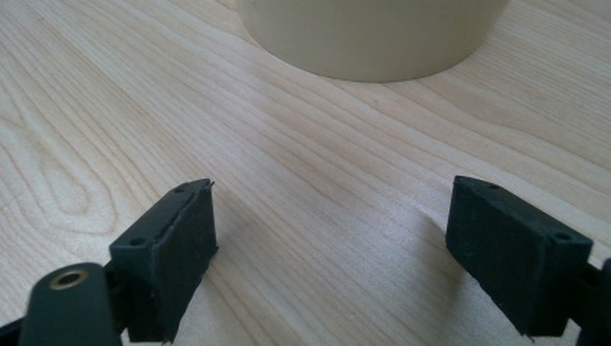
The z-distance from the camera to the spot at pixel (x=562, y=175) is 11.4 cm.
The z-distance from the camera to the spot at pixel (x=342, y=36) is 11.9 cm.
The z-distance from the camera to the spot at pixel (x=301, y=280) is 9.7 cm.
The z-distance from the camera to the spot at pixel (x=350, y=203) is 10.9 cm.
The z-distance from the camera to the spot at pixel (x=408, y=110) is 13.0 cm.
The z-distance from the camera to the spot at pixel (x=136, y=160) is 11.8 cm.
